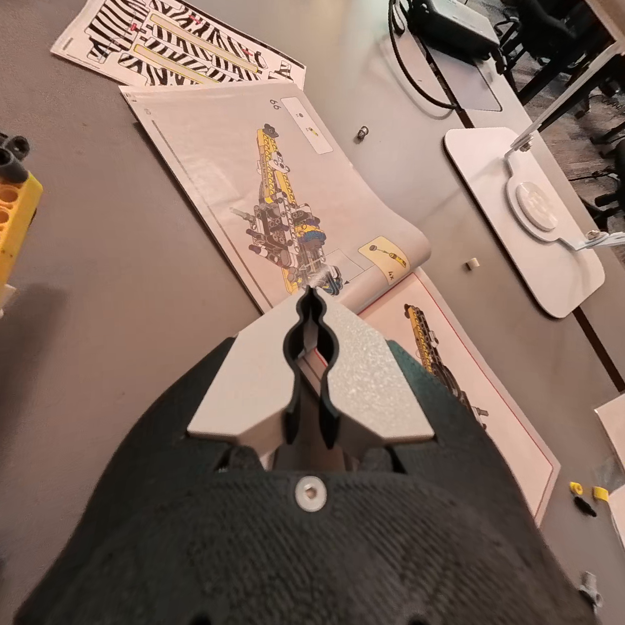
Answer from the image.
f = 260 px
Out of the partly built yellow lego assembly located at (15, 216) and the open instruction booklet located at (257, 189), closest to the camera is the partly built yellow lego assembly.
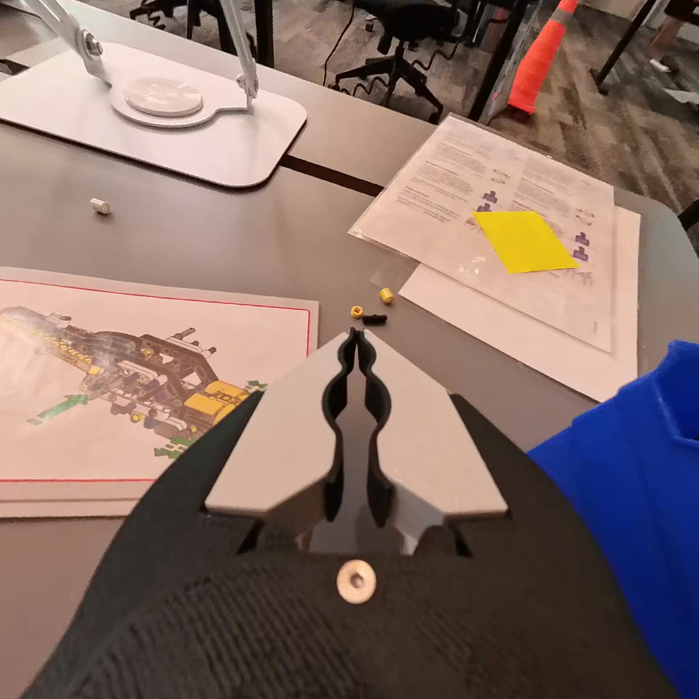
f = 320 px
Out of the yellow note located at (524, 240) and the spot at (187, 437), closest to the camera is the spot at (187, 437).
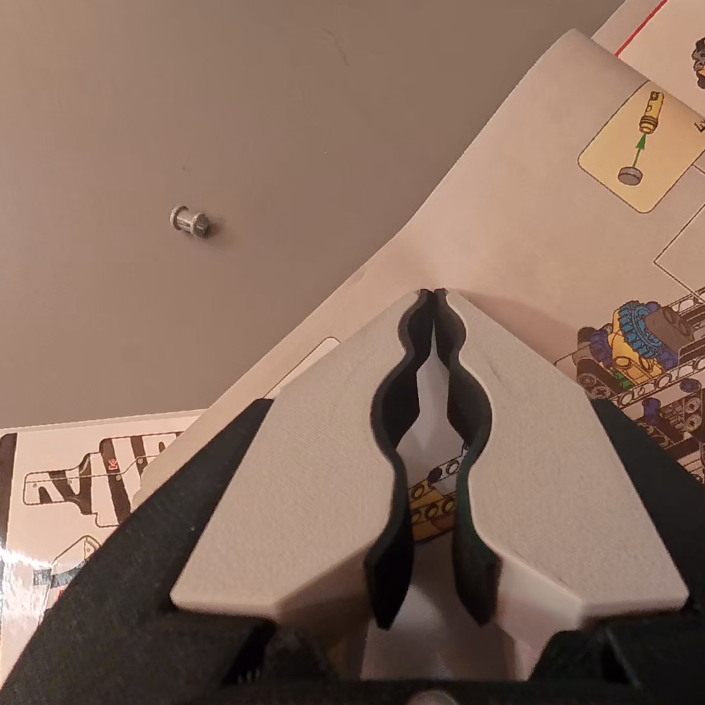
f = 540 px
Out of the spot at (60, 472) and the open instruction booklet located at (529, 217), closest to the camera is the open instruction booklet located at (529, 217).
